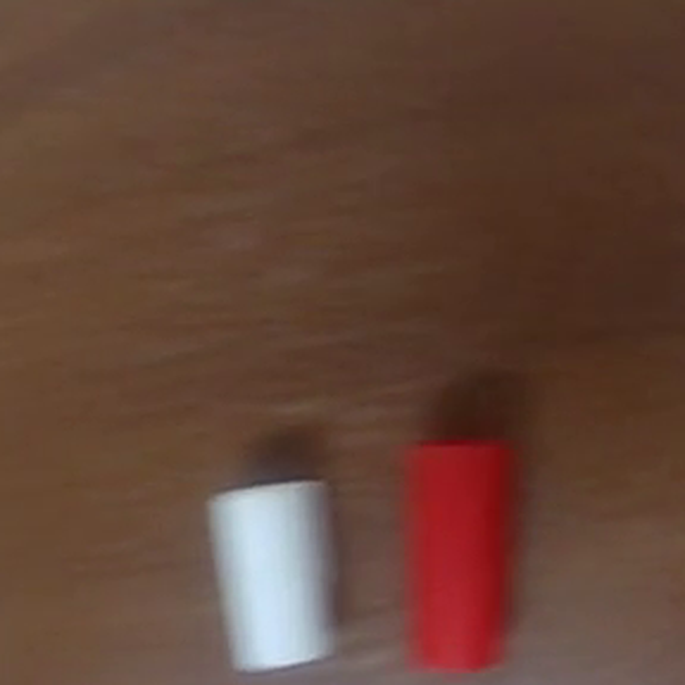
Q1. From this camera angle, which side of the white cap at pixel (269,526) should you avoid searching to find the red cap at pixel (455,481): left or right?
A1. left

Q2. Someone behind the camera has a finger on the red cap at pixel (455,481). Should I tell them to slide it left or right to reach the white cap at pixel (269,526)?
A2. left

